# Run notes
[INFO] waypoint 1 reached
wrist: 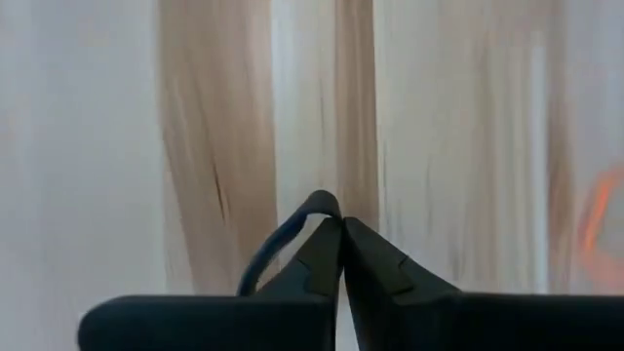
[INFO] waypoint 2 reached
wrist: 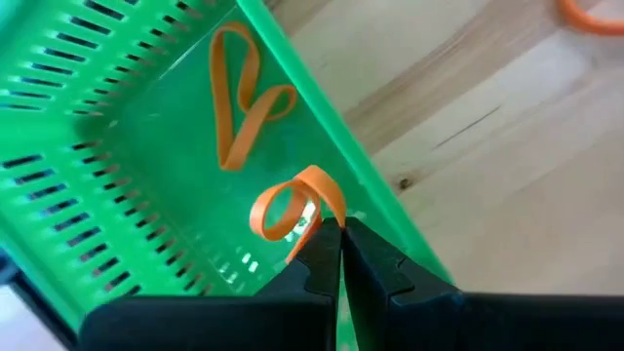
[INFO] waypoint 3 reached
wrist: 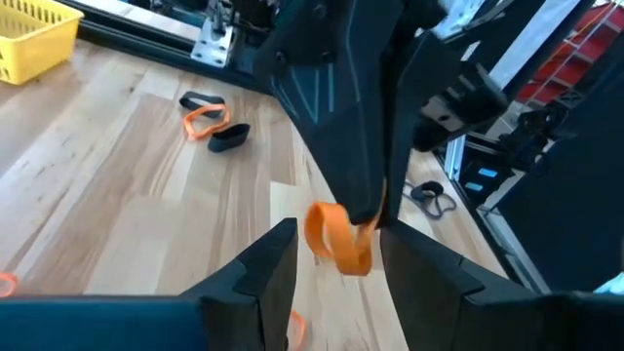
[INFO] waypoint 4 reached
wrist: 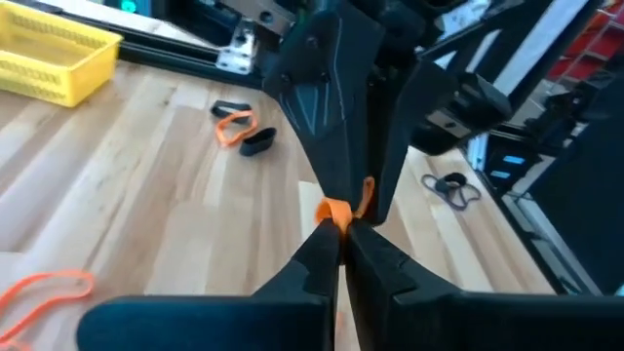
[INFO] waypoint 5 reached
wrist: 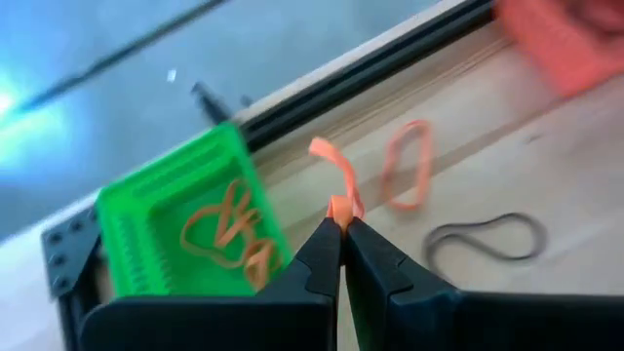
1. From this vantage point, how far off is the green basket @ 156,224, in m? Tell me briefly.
Depth: 0.263 m.
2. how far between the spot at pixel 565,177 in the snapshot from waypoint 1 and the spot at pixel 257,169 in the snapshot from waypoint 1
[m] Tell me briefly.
approx 0.152 m
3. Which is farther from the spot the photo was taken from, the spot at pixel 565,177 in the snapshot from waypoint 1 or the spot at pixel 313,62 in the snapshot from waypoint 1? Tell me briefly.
Looks like the spot at pixel 565,177 in the snapshot from waypoint 1.
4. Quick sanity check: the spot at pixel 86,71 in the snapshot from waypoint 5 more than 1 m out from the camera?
yes
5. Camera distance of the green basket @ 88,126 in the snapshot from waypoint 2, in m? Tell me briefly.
It's about 0.136 m away.
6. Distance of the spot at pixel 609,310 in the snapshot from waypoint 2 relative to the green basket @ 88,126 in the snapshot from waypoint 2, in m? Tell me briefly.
My estimate is 0.170 m.
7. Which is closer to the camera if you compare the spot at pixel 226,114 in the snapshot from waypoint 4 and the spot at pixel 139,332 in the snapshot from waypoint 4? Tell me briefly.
The spot at pixel 139,332 in the snapshot from waypoint 4 is nearer the lens.
